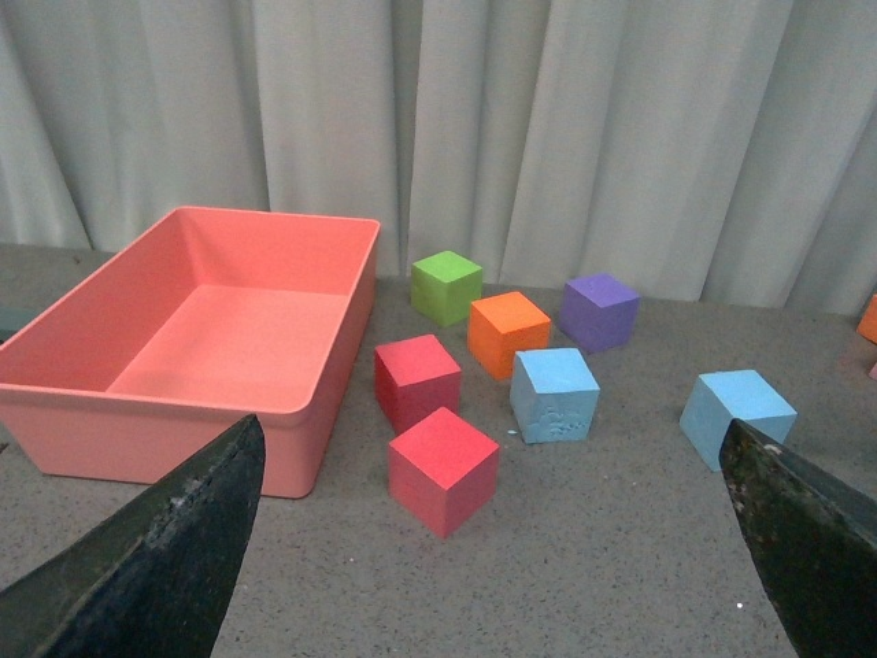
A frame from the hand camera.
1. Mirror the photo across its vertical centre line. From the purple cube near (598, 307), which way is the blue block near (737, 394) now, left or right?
left
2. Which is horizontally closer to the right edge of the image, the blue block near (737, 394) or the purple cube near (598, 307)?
the blue block
